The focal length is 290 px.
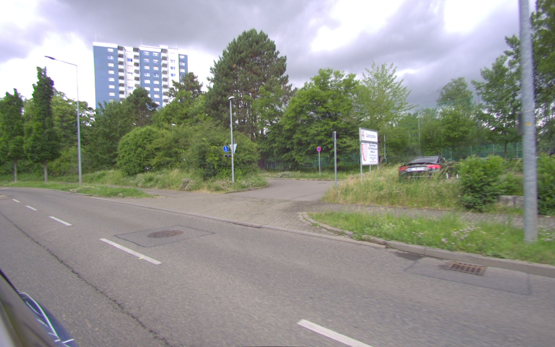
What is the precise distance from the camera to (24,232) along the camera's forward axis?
25.6 feet

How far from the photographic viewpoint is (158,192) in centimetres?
2114

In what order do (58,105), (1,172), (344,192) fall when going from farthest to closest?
(1,172) > (58,105) > (344,192)

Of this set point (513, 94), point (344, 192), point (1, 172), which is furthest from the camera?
point (1, 172)

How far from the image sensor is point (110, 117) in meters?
38.7

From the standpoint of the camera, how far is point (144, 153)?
2792 cm

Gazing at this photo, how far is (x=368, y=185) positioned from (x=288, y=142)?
69.7 feet

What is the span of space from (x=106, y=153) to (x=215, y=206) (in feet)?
113

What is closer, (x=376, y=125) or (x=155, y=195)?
(x=155, y=195)

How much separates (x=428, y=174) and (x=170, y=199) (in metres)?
12.6

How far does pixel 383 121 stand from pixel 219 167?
14.7 metres

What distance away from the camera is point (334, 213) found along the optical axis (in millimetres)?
8874

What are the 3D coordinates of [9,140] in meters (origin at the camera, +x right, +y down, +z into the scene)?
(-34.35, -4.08, 37.65)

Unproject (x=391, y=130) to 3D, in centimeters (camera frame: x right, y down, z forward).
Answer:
(1008, -346, 2457)

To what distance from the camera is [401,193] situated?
1061 cm

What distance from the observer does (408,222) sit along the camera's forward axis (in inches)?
271

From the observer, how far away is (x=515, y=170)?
29.3 feet

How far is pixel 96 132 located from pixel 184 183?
970 inches

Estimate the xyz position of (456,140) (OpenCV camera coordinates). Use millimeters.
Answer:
(15707, -2687, 24676)

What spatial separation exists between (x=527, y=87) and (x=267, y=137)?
30.4 metres

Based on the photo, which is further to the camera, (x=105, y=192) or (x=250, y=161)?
(x=250, y=161)

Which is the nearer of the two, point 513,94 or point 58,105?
point 513,94

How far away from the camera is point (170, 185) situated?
22.7 meters
